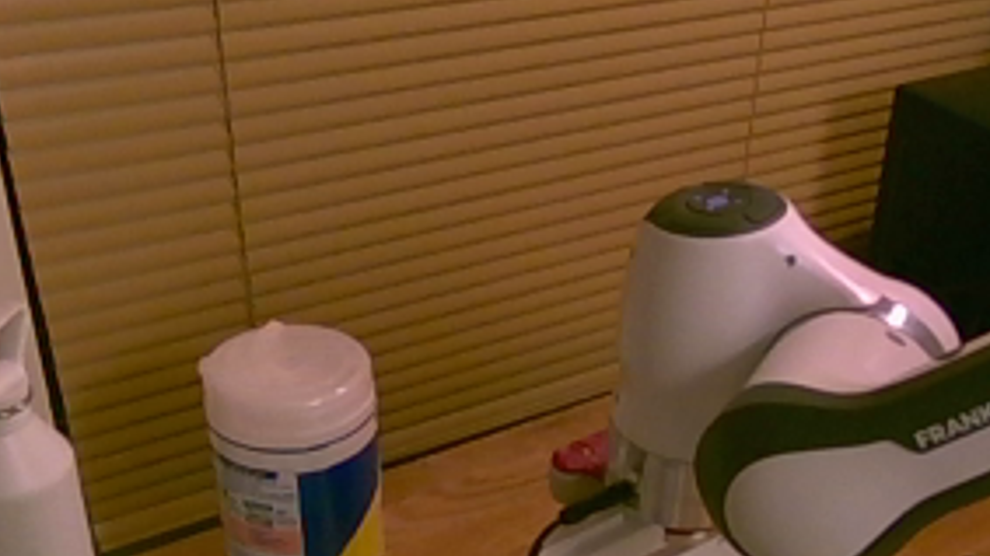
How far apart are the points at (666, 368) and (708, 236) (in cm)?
7.4
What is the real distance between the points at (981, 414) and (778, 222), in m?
0.159
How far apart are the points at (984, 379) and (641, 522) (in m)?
0.251
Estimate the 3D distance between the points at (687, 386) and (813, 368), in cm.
8.7
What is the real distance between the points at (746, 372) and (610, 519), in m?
0.119
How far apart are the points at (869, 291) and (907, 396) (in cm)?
11.5
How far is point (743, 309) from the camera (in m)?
0.681
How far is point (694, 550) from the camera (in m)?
0.805
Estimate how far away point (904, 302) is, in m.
0.694
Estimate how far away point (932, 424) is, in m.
0.583
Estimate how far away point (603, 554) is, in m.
0.747
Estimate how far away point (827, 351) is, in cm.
65.1
